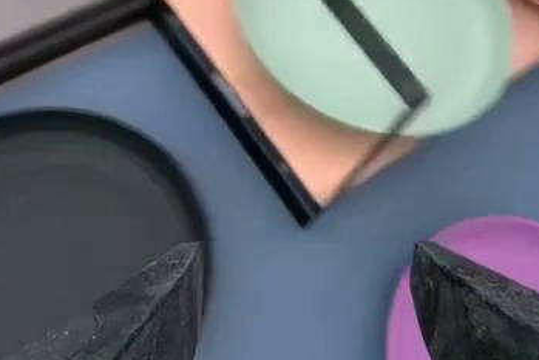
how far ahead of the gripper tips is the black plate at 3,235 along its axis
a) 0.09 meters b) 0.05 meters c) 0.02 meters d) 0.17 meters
d
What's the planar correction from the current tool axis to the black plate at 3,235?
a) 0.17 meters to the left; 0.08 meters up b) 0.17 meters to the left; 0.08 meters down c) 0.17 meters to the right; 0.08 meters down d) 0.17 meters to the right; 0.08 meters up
b
